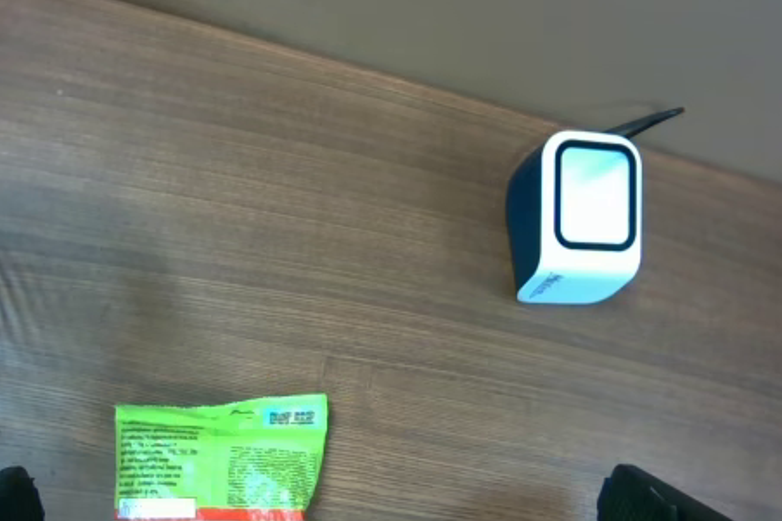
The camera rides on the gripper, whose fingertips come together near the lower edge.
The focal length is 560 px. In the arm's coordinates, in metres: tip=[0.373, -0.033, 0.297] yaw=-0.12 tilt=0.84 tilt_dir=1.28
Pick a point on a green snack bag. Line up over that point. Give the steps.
Green snack bag: at (220, 463)
Spot straight below the gripper: (234, 510)
Error right in the picture: about -0.011 m
Error up in the picture: about 0.029 m
Picture right, in the arm's axes = (cos(yaw), sin(yaw)) = (cos(-0.12), sin(-0.12)) = (0.993, -0.120)
Picture up, in the arm's axes = (-sin(yaw), cos(yaw)) = (0.120, 0.993)
Move = error right * picture right + error up * picture up = -0.011 * (0.993, -0.120) + 0.029 * (0.120, 0.993) = (-0.007, 0.030) m
Goal = tip + move = (0.373, -0.033) + (-0.007, 0.030) = (0.366, -0.003) m
Length of the move = sqrt((-0.007)^2 + 0.030^2) = 0.031 m
Lined up before moving (within 0.02 m)? 0.031 >= 0.02, so no
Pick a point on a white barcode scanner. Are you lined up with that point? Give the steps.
White barcode scanner: at (573, 192)
Spot straight below the gripper: (234, 510)
Error right in the picture: about 0.240 m
Error up in the picture: about 0.229 m
Picture right, in the arm's axes = (cos(yaw), sin(yaw)) = (cos(-0.12), sin(-0.12)) = (0.993, -0.120)
Picture up, in the arm's axes = (-sin(yaw), cos(yaw)) = (0.120, 0.993)
Move = error right * picture right + error up * picture up = 0.240 * (0.993, -0.120) + 0.229 * (0.120, 0.993) = (0.266, 0.199) m
Goal = tip + move = (0.373, -0.033) + (0.266, 0.199) = (0.639, 0.166) m
Length of the move = sqrt(0.266^2 + 0.199^2) = 0.332 m
Lined up (within 0.02 m)? 0.332 >= 0.02, so no
